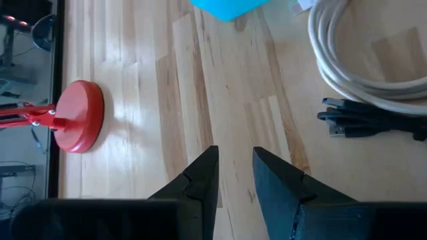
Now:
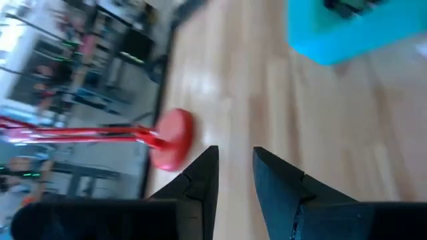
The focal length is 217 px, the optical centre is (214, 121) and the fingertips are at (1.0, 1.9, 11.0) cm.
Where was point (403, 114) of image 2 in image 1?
[290, 67]
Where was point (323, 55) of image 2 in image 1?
[223, 10]
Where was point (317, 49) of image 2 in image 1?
[217, 4]
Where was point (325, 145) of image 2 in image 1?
[230, 104]
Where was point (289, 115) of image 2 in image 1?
[196, 78]
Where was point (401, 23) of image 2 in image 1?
out of view
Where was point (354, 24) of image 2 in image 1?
out of view
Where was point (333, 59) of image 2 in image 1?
[233, 14]
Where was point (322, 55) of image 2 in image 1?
[223, 10]
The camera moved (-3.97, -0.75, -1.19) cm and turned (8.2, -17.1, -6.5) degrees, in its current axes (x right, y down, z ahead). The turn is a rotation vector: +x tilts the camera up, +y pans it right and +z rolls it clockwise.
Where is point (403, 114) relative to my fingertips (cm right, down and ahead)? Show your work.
Match in image 1: (290, 67)
Lens distortion: small, but there's too little parallax to triangulate reliably
Depth by eye ≈ 22.4 cm
Right of the camera ≈ 19.9 cm
Down from the camera ≈ -0.8 cm
From the fingertips = (right, down, depth) − fingertips = (19.9, -0.8, 22.4) − (1.0, 1.9, 11.0) = (18.9, -2.7, 11.4) cm
Between the fingers? no
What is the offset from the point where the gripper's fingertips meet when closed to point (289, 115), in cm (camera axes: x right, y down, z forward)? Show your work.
Match in image 1: (196, 78)
Lens distortion: small
With the camera's turn undone = (196, 78) rotated by (-8.2, 17.1, 6.5) degrees = (265, 111)
Parallax in x = 265 − 289 = -24 px
Pixels from centre = 265 − 214 = 51 px
Depth = (focal length × move right − pixels from centre × move ahead) / parallax = (217 × (-3.97) − 51 × (-1.19)) / (-24) = (-861.49 − (-60.69)) / (-24) = -800.8 / (-24) = 33.4 cm
Right of the camera = (x − centre x) × depth / focal length = (289 − 214) × 33.4 / 217 = 11.5 cm
Down from the camera = (y − centre y) × depth / focal length = (115 − 121) × 33.4 / 217 = -0.9 cm
From the fingertips = (right, down, depth) − fingertips = (11.5, -0.9, 33.4) − (1.0, 1.9, 11.0) = (10.5, -2.8, 22.4) cm
Between the fingers? no
